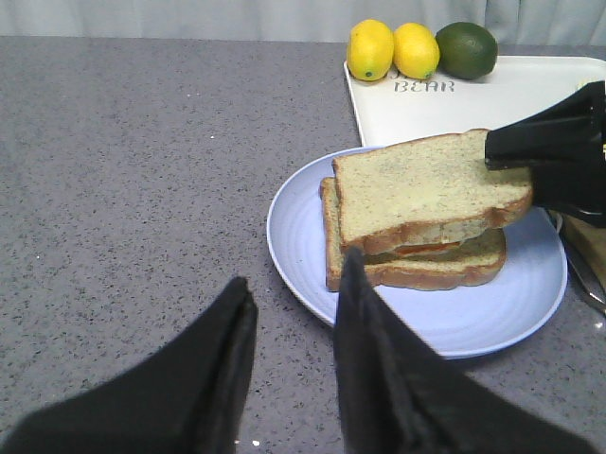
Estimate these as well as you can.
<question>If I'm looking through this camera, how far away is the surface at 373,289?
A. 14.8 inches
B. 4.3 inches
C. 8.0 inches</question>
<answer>B</answer>
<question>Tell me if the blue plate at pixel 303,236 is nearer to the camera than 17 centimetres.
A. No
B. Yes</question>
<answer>A</answer>
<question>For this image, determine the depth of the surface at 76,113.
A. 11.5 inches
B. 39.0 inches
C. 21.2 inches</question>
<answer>C</answer>
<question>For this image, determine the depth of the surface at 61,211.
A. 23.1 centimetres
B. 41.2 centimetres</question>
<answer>B</answer>
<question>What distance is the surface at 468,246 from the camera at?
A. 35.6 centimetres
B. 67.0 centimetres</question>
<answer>A</answer>
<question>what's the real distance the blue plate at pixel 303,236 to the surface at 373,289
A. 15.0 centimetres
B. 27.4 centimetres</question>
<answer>B</answer>
